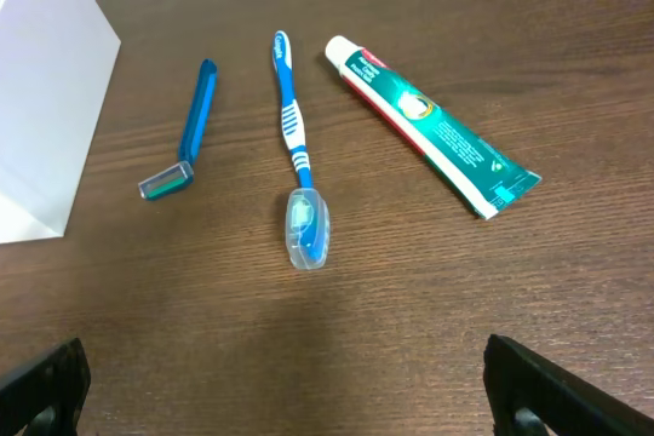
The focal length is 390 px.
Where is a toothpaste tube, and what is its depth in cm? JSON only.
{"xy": [491, 181], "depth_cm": 19.1}
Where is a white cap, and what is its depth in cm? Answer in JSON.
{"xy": [340, 49], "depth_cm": 24.3}
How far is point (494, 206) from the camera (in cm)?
18.8
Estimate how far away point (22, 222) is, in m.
0.227
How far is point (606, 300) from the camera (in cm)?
16.3
